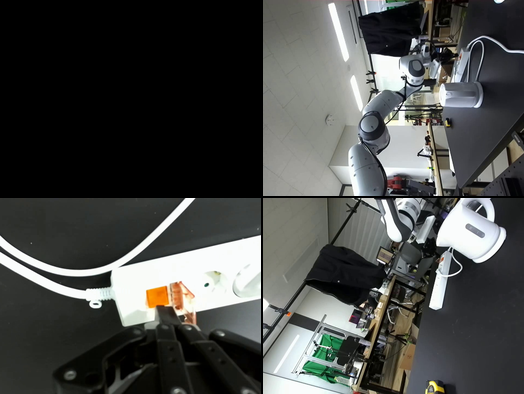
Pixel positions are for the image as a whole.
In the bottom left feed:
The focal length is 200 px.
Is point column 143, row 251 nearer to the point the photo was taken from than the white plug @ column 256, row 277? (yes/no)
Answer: No
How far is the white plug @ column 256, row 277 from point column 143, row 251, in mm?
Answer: 102 mm
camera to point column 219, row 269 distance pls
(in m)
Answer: 0.176 m
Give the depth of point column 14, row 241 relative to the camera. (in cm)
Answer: 18.4 cm
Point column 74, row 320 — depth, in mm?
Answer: 238 mm
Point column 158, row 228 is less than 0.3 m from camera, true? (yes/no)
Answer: Yes
